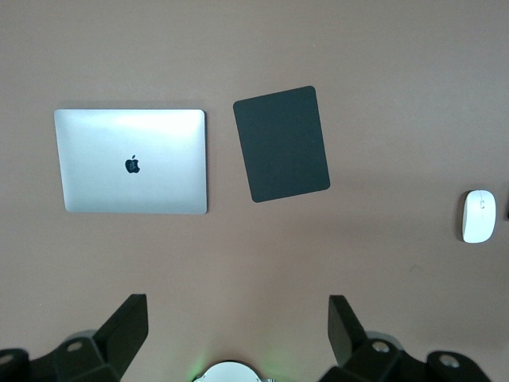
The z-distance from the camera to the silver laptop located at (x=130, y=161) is 62.4 cm.
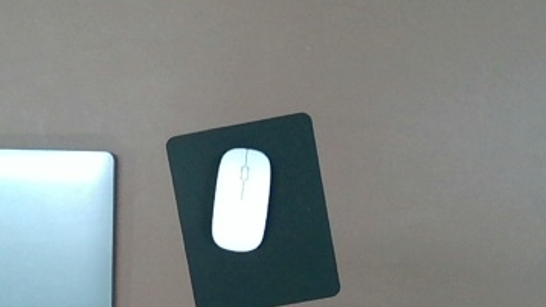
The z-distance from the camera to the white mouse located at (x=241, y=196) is 63.7 cm.
